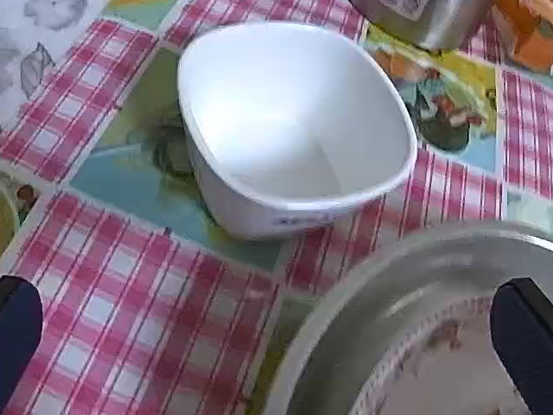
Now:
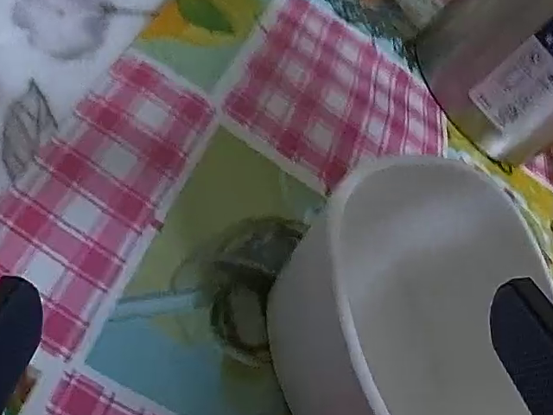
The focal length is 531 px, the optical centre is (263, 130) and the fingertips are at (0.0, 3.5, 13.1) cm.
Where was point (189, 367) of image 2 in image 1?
[137, 185]
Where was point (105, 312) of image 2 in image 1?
[83, 157]
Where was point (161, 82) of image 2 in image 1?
[120, 29]
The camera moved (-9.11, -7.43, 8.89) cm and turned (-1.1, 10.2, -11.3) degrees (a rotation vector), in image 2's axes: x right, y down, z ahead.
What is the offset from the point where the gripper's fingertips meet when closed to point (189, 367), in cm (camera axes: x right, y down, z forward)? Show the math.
In image 1: (137, 185)
Lens distortion: too large to triangulate
Estimated depth ≈ 16.4 cm
Right of the camera ≈ -2.5 cm
Down from the camera ≈ 7.9 cm
Offset = (right, down, depth) − fingertips = (-2.5, 7.9, 16.4) − (0.0, 3.5, 13.1) = (-2.5, 4.4, 3.3) cm
Is that point where the fingertips would close? no
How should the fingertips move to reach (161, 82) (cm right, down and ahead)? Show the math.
In image 1: (120, 29)
Lens distortion: small
Corrected for the turn = (120, 29) rotated by (1.1, -10.2, 11.3) degrees = (38, -26)
Shift in x = 38 − 161 = -123 px
Pixels from centre = 38 − 263 = -225 px
Depth = (focal length × move right − pixels from centre × move ahead) ÷ shift = (531 × (-9.11) − (-225) × 8.89) ÷ (-123) = (-4837.41 − (-2000.25)) ÷ (-123) = -2837.16 ÷ (-123) = 23.1 cm
Right of the camera = (x − centre x) × depth ÷ focal length = (161 − 263) × 23.1 ÷ 531 = -4.4 cm
Down from the camera = (y − centre y) × depth ÷ focal length = (82 − 130) × 23.1 ÷ 531 = -2.1 cm
Offset = (right, down, depth) − fingertips = (-4.4, -2.1, 23.1) − (0.0, 3.5, 13.1) = (-4.4, -5.6, 10.0) cm
Is that point where the fingertips would close? no
